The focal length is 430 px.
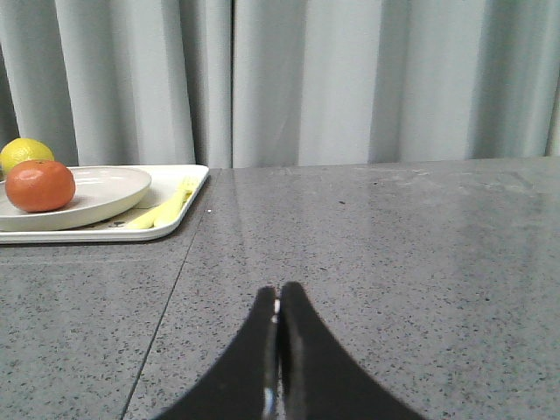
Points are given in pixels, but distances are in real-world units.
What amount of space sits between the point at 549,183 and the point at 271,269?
1.421 ft

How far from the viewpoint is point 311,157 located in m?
0.73

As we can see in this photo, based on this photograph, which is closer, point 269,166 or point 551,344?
point 551,344

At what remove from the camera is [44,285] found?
360mm

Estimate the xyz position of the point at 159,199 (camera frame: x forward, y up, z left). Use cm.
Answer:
(55.7, 0.0, 15.2)

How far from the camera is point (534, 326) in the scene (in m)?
0.29

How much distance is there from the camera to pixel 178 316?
31.2 cm

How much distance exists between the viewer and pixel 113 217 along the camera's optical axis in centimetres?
50.3

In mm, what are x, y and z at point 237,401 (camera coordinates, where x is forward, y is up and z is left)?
(65, -30, 6)

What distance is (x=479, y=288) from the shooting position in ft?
1.10

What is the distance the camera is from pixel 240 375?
7.3cm

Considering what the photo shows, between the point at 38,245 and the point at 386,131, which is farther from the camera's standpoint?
the point at 386,131

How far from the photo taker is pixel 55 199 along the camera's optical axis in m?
0.50

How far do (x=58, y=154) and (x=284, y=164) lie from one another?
0.38 metres

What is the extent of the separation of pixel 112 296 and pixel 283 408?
0.28 m

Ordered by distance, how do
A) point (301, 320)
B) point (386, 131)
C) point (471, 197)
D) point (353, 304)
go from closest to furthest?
point (301, 320) < point (353, 304) < point (471, 197) < point (386, 131)

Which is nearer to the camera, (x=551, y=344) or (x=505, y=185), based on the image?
(x=551, y=344)

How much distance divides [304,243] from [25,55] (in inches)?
21.05

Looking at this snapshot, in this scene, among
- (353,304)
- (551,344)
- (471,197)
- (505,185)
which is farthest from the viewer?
(505,185)

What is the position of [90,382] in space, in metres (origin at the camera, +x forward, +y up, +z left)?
(0.252, -0.106, 0.108)

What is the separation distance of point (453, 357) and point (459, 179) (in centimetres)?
39.8

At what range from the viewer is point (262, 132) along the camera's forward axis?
701 mm

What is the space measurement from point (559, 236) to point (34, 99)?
0.73 meters
